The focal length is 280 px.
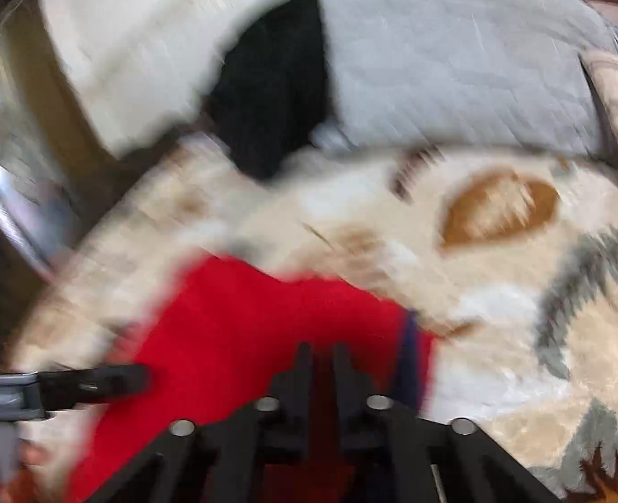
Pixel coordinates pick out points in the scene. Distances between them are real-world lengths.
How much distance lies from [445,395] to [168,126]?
31.46 inches

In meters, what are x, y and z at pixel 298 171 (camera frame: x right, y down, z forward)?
(-0.016, -0.115, 0.392)

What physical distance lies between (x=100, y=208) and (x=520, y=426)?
2.816 feet

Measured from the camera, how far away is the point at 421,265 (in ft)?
0.677

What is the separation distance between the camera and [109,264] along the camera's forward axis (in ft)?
1.311

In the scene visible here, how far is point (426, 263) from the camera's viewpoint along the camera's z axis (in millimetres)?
206

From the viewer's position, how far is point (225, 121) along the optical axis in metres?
0.446

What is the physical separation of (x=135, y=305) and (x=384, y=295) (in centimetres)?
27.8

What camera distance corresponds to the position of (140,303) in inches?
11.14

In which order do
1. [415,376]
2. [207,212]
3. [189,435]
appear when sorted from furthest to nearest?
1. [207,212]
2. [415,376]
3. [189,435]

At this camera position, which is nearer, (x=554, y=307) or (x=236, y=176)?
(x=554, y=307)

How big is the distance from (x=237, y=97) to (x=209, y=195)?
6.81 inches

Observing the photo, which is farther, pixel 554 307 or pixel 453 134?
pixel 453 134

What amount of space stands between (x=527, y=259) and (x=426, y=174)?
0.517 feet

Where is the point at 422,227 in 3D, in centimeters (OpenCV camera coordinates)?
(10.2, -2.3, 23.5)

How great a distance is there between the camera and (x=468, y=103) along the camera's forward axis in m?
0.270

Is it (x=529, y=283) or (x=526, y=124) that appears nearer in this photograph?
(x=529, y=283)

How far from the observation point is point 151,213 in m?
0.472

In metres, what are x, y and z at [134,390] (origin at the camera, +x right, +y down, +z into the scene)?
(-0.099, 0.074, 0.118)

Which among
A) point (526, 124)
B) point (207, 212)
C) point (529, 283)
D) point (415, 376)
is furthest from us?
point (207, 212)

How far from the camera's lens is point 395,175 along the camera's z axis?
1.009ft

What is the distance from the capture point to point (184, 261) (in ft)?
1.044

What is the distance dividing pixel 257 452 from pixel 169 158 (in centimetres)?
69.7
